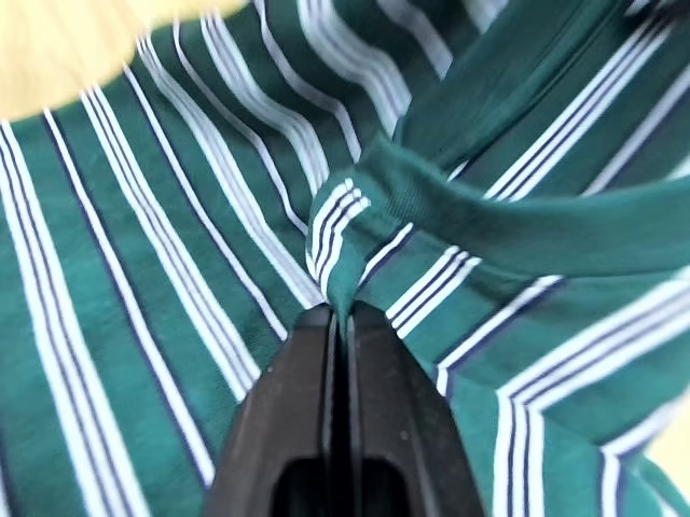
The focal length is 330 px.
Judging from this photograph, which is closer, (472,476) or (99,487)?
(472,476)

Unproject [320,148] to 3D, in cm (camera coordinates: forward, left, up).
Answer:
(14.2, 1.0, 5.7)

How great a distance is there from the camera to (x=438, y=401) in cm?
6.1

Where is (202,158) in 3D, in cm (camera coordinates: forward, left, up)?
(14.8, 6.4, 5.4)

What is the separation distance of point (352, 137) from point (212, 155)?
64mm

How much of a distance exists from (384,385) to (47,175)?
0.596 ft

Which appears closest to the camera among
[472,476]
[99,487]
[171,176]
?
[472,476]

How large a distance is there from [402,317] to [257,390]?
0.057 m

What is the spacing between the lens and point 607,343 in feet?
0.346

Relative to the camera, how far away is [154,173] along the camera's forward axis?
151mm

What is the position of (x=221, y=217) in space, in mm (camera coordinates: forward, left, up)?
(137, 52, 26)

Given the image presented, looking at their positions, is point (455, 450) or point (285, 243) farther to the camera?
point (285, 243)

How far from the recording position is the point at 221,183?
0.143 metres

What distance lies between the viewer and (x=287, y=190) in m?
0.140

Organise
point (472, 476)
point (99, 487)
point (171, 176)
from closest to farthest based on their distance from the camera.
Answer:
point (472, 476)
point (99, 487)
point (171, 176)

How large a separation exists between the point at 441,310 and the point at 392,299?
0.016 meters

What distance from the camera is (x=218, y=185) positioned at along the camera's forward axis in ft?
0.469

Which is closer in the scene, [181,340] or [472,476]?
[472,476]

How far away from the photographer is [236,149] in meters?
0.150

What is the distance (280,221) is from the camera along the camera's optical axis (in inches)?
5.25

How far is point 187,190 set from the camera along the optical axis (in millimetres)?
142

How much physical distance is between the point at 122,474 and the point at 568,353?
148 mm

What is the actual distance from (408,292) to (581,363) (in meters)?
0.059
